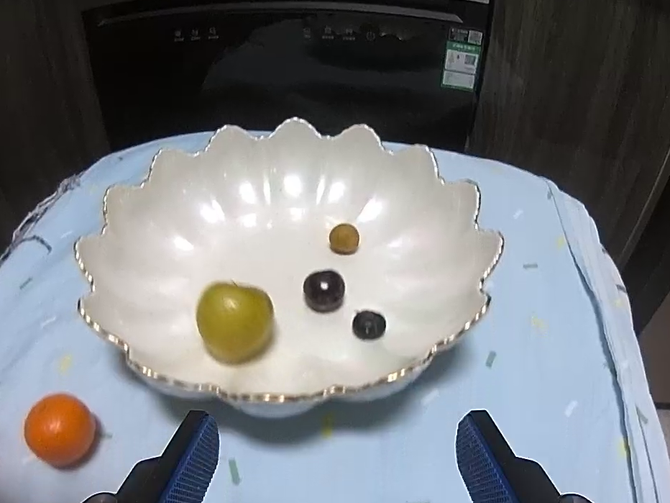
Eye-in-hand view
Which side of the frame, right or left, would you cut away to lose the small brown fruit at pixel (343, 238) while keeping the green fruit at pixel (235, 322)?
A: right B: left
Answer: A
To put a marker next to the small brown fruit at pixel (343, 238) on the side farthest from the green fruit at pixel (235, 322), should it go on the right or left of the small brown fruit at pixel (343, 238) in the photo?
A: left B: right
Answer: B
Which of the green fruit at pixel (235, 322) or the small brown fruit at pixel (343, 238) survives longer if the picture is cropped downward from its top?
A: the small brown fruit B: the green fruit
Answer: B
